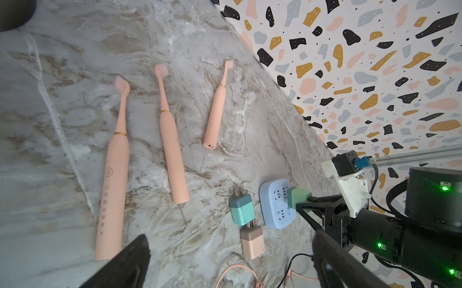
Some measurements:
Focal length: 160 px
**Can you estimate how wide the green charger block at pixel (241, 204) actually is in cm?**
4.4 centimetres

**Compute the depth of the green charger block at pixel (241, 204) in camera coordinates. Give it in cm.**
30.1 centimetres

